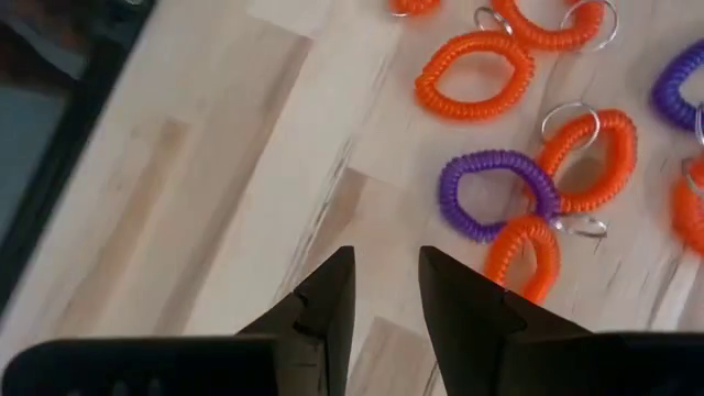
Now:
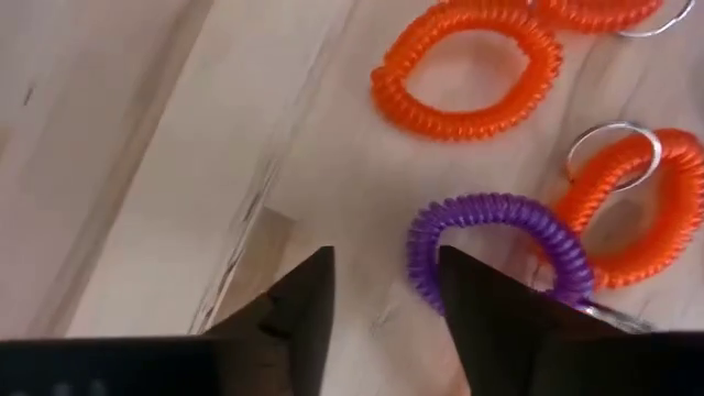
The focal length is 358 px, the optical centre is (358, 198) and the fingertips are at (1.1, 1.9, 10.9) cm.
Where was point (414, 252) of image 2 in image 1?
[442, 191]
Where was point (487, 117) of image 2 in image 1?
[489, 104]
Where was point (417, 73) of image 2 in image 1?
[443, 78]
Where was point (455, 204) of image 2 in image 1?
[469, 157]
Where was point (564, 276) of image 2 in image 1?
[543, 203]
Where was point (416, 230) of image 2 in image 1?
[444, 176]
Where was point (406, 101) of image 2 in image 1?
[437, 96]
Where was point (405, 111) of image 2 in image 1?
[436, 103]
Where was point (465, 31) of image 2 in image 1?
[473, 52]
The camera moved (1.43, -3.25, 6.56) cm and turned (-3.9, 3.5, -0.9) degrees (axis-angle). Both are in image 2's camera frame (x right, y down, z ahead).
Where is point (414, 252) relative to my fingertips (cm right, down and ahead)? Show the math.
Same point in image 1: (442, 191)
Lens distortion: small
With the camera's turn undone = (442, 191) rotated by (3.9, -3.5, 0.9) degrees = (420, 168)
Disparity in y = 168 - 252 = -84 px
Pixels from centre = 168 - 198 = -30 px
Depth = (focal length * move down - pixels from centre * move ahead) / disparity = (358 * (-3.25) - (-30) * 6.56) / (-84) = (-1163.5 - (-196.8)) / (-84) = -966.7 / (-84) = 11.5 cm
Right of the camera = (x - centre x) * depth / focal length = (414 - 358) * 11.5 / 358 = 1.8 cm
Down from the camera = (y - centre y) * depth / focal length = (252 - 198) * 11.5 / 358 = 1.7 cm
Offset = (right, down, depth) - fingertips = (1.8, 1.7, 11.5) - (1.1, 1.9, 10.9) = (0.7, -0.2, 0.6) cm
Between the fingers? maybe
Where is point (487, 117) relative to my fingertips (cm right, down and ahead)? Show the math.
Same point in image 1: (489, 104)
Lens distortion: small
With the camera's turn undone = (489, 104) rotated by (3.9, -3.5, 0.9) degrees = (469, 82)
Disparity in y = 82 - 117 = -35 px
Pixels from centre = 82 - 198 = -116 px
Depth = (focal length * move down - pixels from centre * move ahead) / disparity = (358 * (-3.25) - (-116) * 6.56) / (-35) = (-1163.5 - (-760.96)) / (-35) = -402.54 / (-35) = 11.5 cm
Right of the camera = (x - centre x) * depth / focal length = (487 - 358) * 11.5 / 358 = 4.1 cm
Down from the camera = (y - centre y) * depth / focal length = (117 - 198) * 11.5 / 358 = -2.6 cm
Offset = (right, down, depth) - fingertips = (4.1, -2.6, 11.5) - (1.1, 1.9, 10.9) = (3.0, -4.5, 0.6) cm
Between the fingers? no
